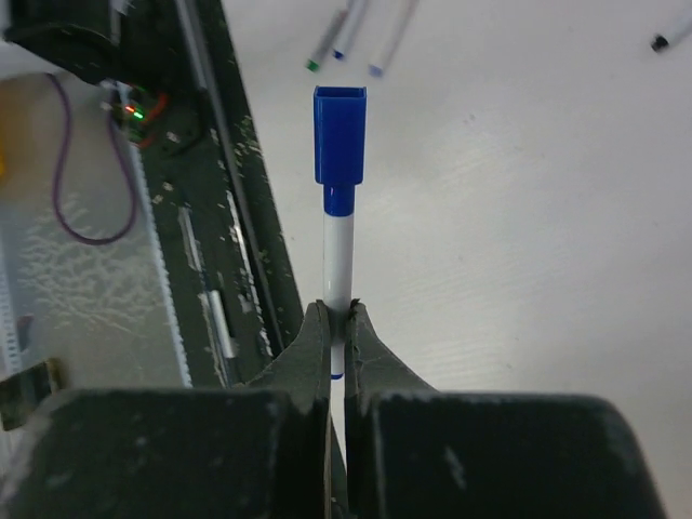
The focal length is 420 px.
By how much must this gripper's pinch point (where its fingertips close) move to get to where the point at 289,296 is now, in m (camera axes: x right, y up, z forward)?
(-0.052, -0.017, 0.252)

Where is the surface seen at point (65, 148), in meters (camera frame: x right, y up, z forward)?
(-0.375, 0.150, 0.558)

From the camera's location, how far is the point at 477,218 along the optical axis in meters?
0.31

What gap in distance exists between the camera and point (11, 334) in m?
0.63

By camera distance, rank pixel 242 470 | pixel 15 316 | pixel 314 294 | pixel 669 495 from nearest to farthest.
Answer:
1. pixel 242 470
2. pixel 669 495
3. pixel 314 294
4. pixel 15 316

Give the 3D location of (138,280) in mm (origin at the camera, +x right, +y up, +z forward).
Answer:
(-241, -23, 489)

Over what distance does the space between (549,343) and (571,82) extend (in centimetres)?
17.7

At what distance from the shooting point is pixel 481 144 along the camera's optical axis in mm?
309

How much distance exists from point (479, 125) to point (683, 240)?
14.9 centimetres

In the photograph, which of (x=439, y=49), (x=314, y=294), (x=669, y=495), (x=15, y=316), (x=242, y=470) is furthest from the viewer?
(x=15, y=316)

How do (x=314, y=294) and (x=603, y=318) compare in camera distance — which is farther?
(x=314, y=294)

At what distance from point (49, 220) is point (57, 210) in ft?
0.08

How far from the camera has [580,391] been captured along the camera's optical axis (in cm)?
28.2

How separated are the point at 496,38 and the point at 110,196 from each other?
1.495 feet

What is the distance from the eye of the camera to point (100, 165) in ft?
1.71

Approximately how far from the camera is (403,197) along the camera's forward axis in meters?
0.34

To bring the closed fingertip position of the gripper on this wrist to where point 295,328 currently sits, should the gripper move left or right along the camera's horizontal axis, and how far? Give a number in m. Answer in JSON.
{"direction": "left", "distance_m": 0.045}

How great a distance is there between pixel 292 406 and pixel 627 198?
298 mm

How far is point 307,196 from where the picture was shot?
0.38 meters

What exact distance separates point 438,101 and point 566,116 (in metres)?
0.09

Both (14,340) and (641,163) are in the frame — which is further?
(14,340)

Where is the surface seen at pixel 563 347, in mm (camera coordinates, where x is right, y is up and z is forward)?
(149, -59, 287)

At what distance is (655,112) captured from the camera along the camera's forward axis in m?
0.26

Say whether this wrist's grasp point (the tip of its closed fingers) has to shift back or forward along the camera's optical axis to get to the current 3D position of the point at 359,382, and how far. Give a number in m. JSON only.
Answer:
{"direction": "back", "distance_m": 0.070}

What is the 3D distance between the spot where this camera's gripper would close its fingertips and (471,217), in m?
0.20

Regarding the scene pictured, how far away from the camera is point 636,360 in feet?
0.88

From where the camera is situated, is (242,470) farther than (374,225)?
No
